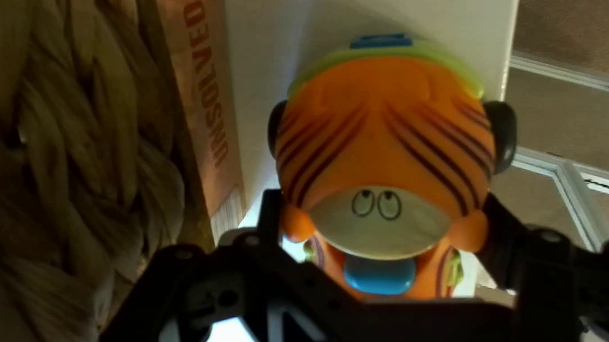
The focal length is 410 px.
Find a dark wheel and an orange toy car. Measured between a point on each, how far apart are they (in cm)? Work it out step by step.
Dark wheel: at (500, 112), depth ~ 15.5 cm
Orange toy car: at (390, 142), depth ~ 13.2 cm
Difference across the image ~ 4.8 cm
Depth difference = 15.5 - 13.2 = 2.3 cm
Total distance = sqrt(difference across the image**2 + depth difference**2) = sqrt(4.8**2 + 2.3**2) = 5.3 cm
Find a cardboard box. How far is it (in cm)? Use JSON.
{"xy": [180, 3], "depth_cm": 14.8}
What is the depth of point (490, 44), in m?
0.159
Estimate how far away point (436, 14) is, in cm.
16.0
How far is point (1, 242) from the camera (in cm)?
7.9
